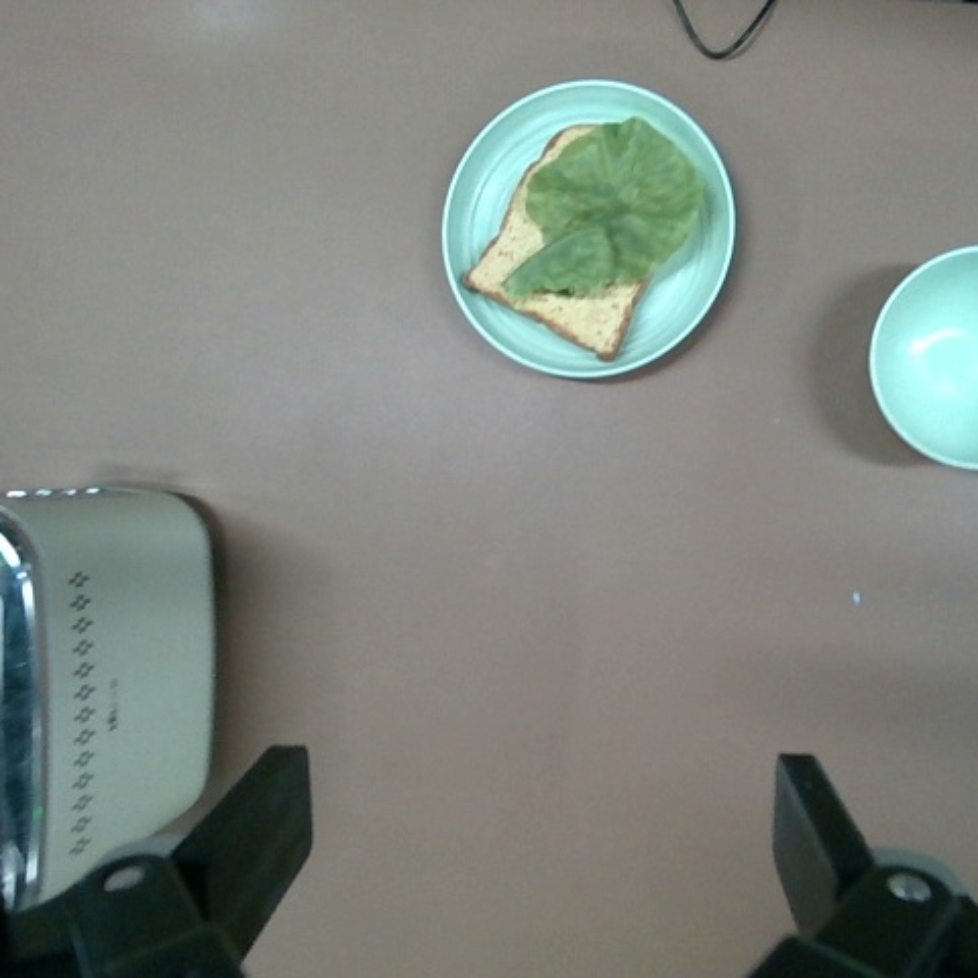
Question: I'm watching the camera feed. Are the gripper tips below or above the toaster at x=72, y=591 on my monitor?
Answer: below

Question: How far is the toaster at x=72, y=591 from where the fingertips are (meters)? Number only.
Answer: 0.405

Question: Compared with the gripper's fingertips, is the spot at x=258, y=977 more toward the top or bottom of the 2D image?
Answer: bottom

